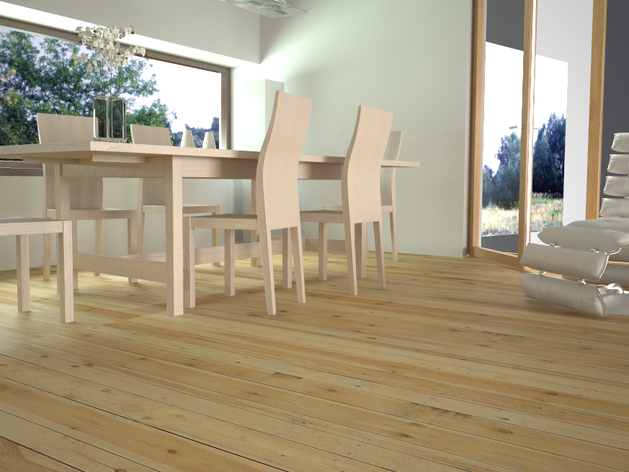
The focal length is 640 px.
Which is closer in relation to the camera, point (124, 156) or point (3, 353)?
point (3, 353)

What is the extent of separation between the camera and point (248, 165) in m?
3.23

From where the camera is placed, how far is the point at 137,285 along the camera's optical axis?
3.79 metres

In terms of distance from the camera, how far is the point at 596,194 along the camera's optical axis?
473 centimetres

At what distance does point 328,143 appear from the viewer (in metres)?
5.96

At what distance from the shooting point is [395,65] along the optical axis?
5500 mm

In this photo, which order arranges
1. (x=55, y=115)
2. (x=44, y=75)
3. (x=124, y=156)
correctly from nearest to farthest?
(x=124, y=156), (x=55, y=115), (x=44, y=75)

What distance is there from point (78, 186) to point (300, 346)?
2.27 meters

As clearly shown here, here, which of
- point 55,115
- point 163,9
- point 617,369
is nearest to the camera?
point 617,369

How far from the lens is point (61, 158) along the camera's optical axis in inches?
128

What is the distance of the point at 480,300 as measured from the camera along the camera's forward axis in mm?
3326

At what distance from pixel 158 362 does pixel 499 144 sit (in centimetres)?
343

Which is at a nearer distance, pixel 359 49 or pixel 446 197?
pixel 446 197

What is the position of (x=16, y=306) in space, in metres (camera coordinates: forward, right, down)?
(3.13, -1.43, 0.34)

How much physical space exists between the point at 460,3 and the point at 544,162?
25.9 m

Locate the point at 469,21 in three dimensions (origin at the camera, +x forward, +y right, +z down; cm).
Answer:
(512, 126, -173)

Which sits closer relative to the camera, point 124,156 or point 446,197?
point 124,156

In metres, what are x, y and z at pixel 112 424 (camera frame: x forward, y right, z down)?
(1.61, -0.50, 0.47)

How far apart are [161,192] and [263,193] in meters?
2.03

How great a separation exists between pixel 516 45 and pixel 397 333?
9.28ft

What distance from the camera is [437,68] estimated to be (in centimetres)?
527

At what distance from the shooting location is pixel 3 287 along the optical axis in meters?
3.70

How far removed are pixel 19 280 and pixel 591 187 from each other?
3911mm
